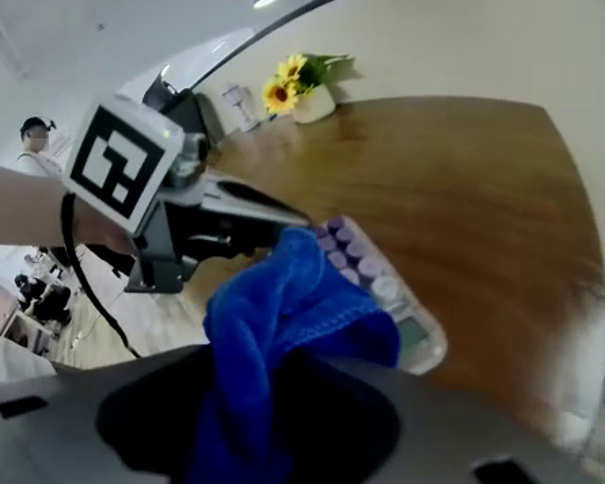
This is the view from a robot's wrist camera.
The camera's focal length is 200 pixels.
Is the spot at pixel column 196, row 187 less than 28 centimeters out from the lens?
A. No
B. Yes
B. Yes

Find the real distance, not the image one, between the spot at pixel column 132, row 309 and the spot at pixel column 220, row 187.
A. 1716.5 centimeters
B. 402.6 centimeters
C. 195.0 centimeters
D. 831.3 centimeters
C. 195.0 centimeters

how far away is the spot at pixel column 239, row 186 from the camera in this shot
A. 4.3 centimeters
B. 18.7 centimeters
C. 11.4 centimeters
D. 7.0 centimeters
B. 18.7 centimeters

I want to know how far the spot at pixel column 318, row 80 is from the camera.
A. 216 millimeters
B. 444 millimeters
B. 444 millimeters

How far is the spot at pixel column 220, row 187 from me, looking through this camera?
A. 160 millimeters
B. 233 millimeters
A. 160 millimeters

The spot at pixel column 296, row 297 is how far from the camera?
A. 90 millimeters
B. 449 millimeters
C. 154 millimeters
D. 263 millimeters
A. 90 millimeters

